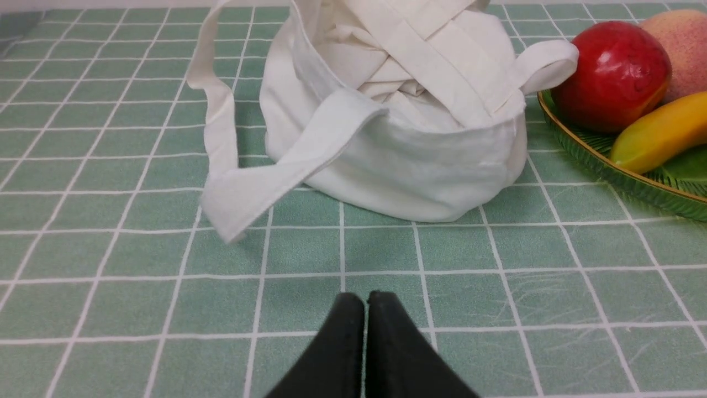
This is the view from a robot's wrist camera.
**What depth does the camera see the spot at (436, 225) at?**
32.4 cm

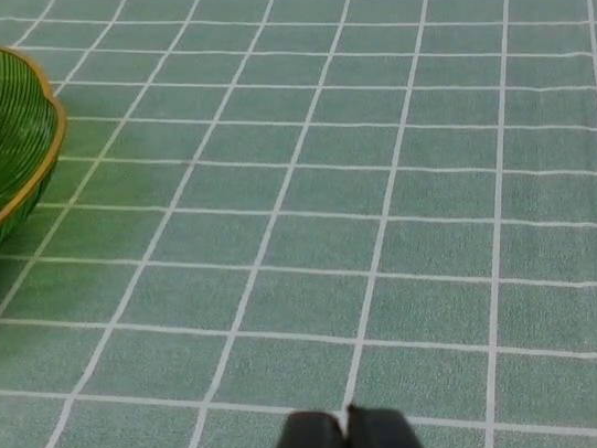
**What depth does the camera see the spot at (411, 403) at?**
32.7 cm

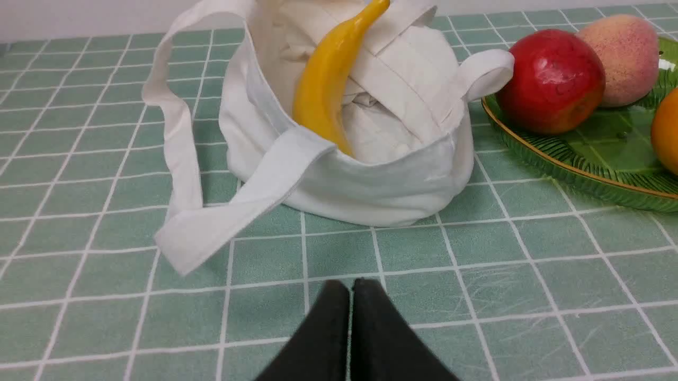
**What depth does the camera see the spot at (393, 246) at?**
31.5 cm

